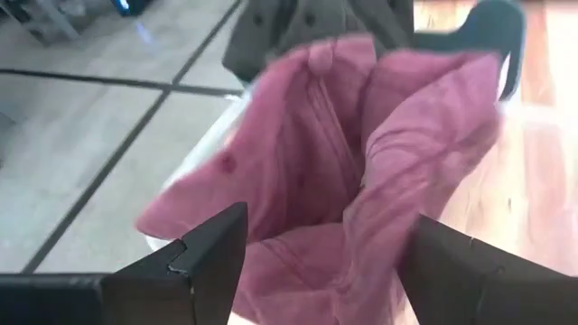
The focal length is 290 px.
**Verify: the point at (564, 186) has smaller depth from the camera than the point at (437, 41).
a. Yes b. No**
a

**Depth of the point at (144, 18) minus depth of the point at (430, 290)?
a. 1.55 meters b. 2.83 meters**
b

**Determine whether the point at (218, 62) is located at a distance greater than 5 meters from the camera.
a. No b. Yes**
a

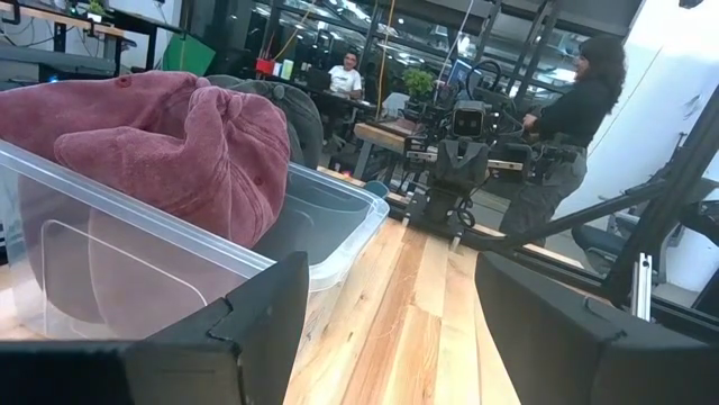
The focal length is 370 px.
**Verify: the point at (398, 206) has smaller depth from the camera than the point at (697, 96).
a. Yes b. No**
a

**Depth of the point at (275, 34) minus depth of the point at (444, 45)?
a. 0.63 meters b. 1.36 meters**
a

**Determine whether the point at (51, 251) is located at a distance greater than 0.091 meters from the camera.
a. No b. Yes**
b

